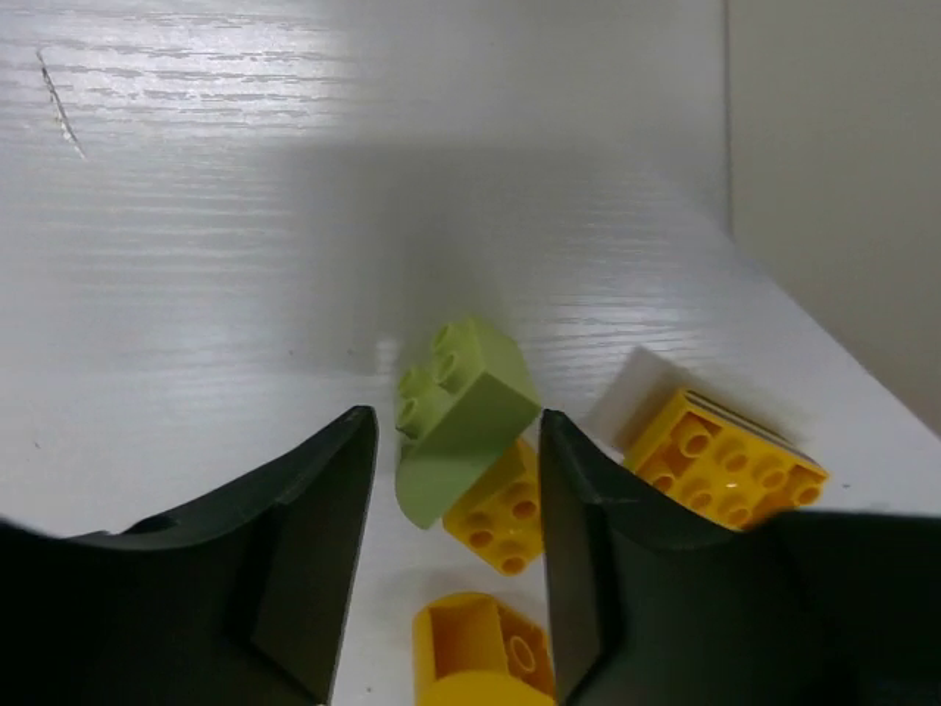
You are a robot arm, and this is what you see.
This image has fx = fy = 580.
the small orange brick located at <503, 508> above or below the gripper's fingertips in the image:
below
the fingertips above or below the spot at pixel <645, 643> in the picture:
above
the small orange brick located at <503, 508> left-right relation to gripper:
right
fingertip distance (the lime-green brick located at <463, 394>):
19 mm
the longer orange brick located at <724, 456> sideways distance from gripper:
80 mm to the right
